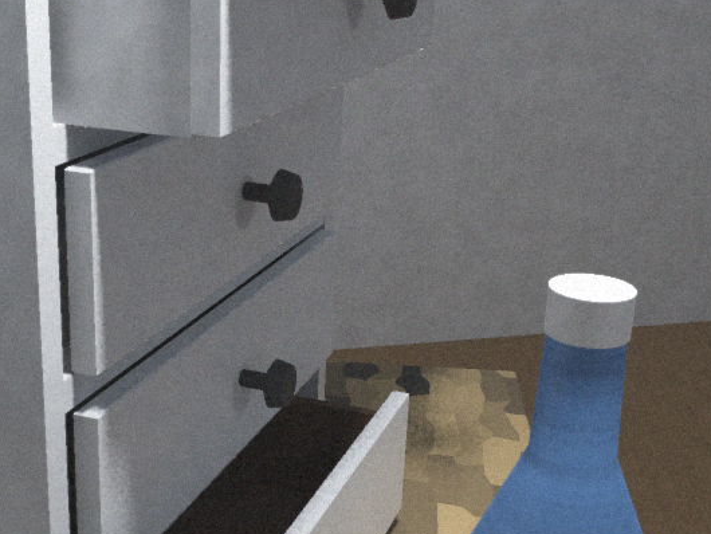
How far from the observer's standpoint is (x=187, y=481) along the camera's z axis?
0.598 metres

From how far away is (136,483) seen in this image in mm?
540

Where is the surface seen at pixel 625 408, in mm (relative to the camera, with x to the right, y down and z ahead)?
(647, 340, 2834)

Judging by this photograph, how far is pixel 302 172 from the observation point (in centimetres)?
70.2

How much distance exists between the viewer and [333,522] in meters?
0.663

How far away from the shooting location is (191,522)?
2.590 feet

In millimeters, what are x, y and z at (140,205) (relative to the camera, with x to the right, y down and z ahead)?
(-94, -27, 507)

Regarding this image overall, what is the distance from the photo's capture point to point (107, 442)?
19.98 inches

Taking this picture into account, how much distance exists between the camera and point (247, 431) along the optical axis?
2.207 feet

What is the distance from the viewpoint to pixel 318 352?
0.782 metres

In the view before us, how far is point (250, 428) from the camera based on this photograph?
0.676m
